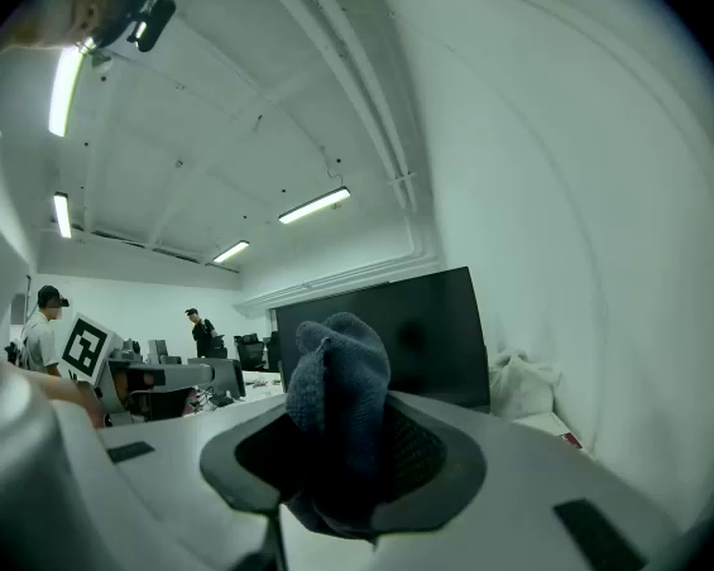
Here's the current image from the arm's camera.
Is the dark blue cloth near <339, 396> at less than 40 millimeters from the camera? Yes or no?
no
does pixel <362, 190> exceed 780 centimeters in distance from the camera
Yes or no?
no
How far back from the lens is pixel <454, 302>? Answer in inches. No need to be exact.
about 18 inches
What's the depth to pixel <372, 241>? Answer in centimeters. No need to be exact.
about 368 centimeters
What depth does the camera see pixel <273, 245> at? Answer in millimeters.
about 4567 millimeters
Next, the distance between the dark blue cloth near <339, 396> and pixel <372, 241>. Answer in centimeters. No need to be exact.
about 373 centimeters
